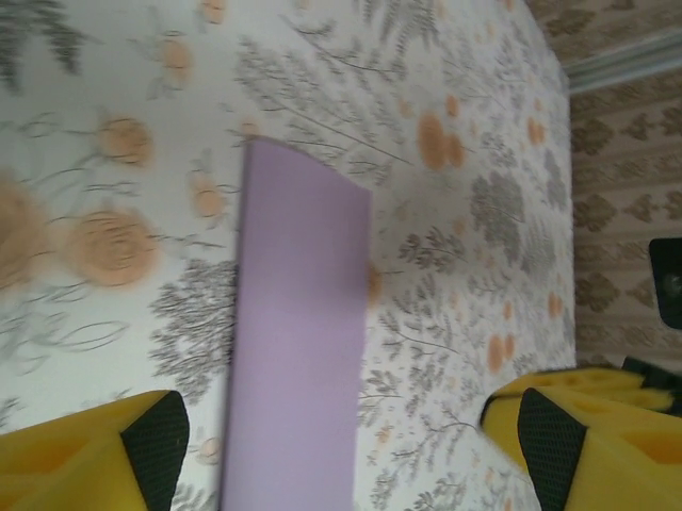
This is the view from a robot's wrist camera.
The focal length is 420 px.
### Depth check: which is nearer the camera, the point at <547, 50> or the point at <338, 51>?
the point at <338, 51>

### If I'm looking through this camera, how far away is the paper at <299, 341>? No need to be exact.
21 cm

### For this photo, is the point at <593, 245> or the point at <183, 102> closer to the camera?
the point at <183, 102>

### farther from camera: the point at <399, 196> than the point at <489, 159>? Write 1 for yes and 0 for no.
0

### Any idea how far the point at <338, 51> is from the point at <547, 50>? No need to be exact.
52 cm

### In this picture, how far from the camera is the point at <111, 229>? No need to be exact.
15 cm

